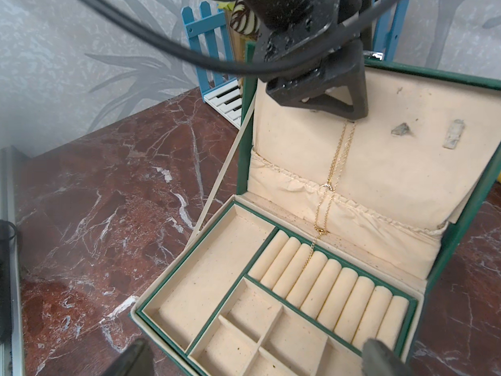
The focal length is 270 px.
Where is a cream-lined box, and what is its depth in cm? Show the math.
Location: (261, 311)
Endpoints: (238, 173), (433, 282)
Apparent span = sqrt((433 - 238)^2 + (282 - 173)^2) = 223 px
Real span: about 23.2 cm
Depth = focal length * real span / apparent span = 270 * 23.2 / 223 = 28.1 cm
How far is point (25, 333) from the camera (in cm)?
32.2
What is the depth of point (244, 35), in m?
0.308
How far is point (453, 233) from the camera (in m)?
0.231
